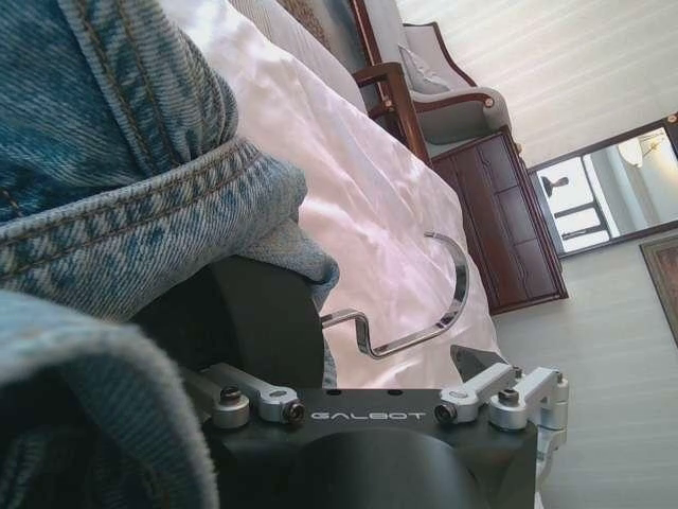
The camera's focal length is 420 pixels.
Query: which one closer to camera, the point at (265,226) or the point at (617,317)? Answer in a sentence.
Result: Comparing the point at (265,226) and the point at (617,317), the smaller distance from the camera belongs to the point at (265,226).
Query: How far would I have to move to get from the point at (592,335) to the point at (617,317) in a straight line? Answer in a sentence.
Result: The real-world distance between the point at (592,335) and the point at (617,317) is approximately 0.6 ft.
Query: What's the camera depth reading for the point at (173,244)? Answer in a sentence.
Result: In camera coordinates, the point at (173,244) has a depth of 0.4 ft.
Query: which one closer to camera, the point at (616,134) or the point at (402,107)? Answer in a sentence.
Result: In the comparison between the point at (616,134) and the point at (402,107), the closer to the camera is the point at (402,107).
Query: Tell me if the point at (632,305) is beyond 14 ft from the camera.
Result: no
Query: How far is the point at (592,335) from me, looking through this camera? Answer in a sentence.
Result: The range from the camera to the point at (592,335) is 9.3 ft.
